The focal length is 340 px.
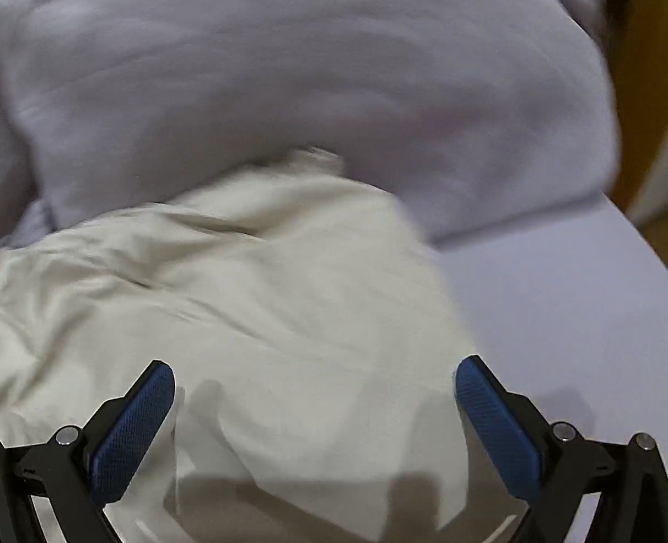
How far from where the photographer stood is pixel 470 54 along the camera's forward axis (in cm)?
17.3

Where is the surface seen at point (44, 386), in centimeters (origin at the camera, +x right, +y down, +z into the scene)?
(-16.2, 6.7, 13.1)

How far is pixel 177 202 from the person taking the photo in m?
0.202

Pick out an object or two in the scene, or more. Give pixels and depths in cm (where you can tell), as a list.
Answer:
- bare sheet (592,320): 20.4 cm
- wooden panel (657,71)

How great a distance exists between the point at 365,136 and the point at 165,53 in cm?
12.8

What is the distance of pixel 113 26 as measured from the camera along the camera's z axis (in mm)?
118

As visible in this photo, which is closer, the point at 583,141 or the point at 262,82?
the point at 262,82

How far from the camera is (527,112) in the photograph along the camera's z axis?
0.215 meters

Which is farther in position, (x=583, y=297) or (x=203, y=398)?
(x=583, y=297)

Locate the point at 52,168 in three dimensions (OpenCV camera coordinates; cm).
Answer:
(-20.2, -7.3, 17.3)

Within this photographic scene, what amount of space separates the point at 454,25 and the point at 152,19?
17.5 cm

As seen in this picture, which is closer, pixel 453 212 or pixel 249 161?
pixel 249 161

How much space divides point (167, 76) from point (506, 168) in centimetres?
24.7

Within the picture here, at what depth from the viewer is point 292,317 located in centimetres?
15.0

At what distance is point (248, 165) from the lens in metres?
0.194

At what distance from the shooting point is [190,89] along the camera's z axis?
0.152 metres

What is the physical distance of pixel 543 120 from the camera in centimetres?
22.5
